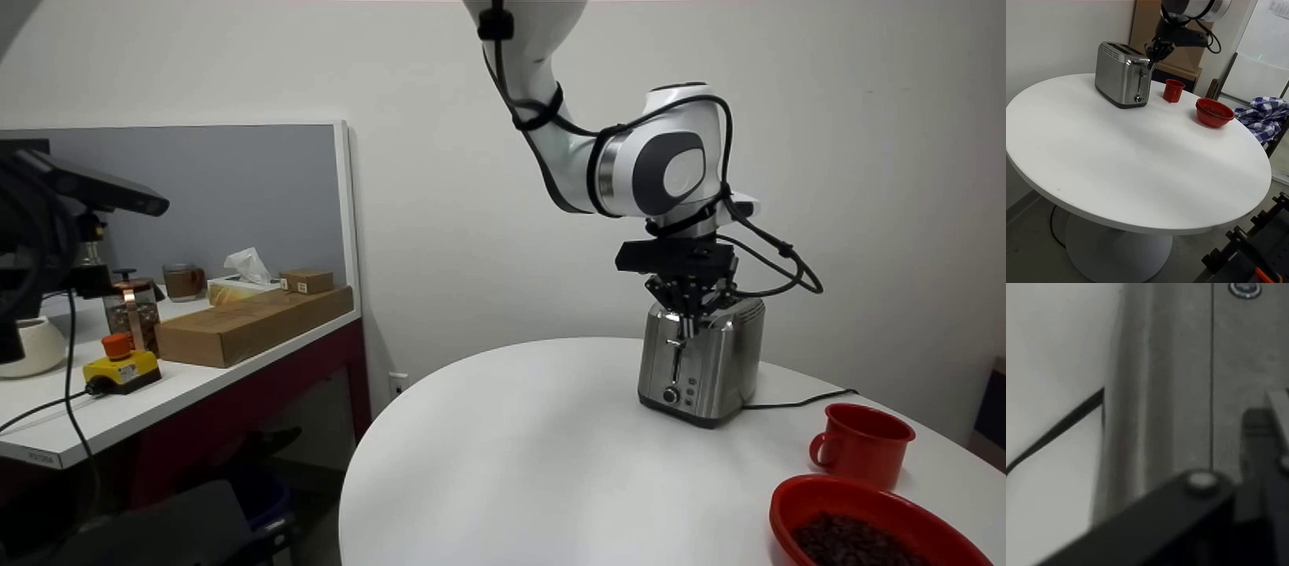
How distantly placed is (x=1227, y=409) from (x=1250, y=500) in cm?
7.6

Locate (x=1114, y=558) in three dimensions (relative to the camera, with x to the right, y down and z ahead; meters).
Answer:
(-0.005, 0.020, 0.103)

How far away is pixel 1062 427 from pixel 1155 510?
0.992ft

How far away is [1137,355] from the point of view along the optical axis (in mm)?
237

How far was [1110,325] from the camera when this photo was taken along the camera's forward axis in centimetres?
35.4

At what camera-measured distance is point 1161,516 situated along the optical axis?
0.370ft

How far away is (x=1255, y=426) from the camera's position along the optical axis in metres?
0.172

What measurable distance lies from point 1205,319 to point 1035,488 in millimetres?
261

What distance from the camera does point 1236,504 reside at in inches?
4.90

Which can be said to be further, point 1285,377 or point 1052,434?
point 1052,434

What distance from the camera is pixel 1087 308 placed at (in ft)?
1.139

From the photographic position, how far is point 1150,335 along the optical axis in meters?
0.236

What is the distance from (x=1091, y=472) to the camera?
0.441 m

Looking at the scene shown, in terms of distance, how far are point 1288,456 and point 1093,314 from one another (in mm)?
235

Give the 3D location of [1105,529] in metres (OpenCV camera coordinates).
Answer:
(-0.007, 0.017, 0.110)

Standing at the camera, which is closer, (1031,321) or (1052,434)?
(1031,321)

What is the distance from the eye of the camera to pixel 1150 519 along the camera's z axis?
0.367ft

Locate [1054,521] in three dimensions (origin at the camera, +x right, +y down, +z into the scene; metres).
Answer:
(-0.066, 0.069, 0.482)

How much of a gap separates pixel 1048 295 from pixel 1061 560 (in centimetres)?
26.0

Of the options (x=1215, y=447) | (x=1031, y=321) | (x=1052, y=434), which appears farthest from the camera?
(x=1052, y=434)

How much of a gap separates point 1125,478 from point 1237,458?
1.51 inches

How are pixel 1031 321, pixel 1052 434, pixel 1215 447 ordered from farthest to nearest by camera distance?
1. pixel 1052 434
2. pixel 1031 321
3. pixel 1215 447
